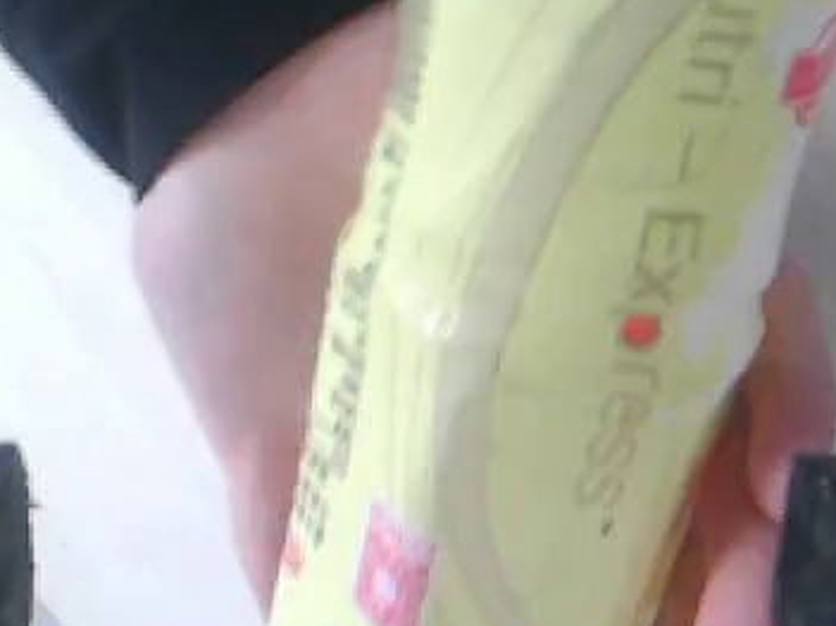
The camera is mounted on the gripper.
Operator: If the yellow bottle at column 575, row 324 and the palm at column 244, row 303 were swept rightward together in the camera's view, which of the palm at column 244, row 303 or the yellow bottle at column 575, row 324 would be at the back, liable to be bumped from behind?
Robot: the palm
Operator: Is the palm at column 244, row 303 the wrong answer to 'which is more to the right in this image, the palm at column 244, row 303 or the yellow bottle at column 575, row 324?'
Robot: yes
